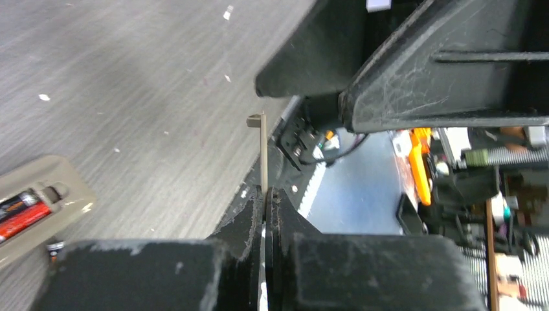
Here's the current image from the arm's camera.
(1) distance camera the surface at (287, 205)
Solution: 11.0cm
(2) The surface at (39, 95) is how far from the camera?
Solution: 20.4cm
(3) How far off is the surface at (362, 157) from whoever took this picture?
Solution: 60.4cm
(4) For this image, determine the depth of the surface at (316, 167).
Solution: 46.4cm
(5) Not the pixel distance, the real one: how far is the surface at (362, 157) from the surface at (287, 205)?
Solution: 52.7cm
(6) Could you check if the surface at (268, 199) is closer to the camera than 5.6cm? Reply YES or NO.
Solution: NO
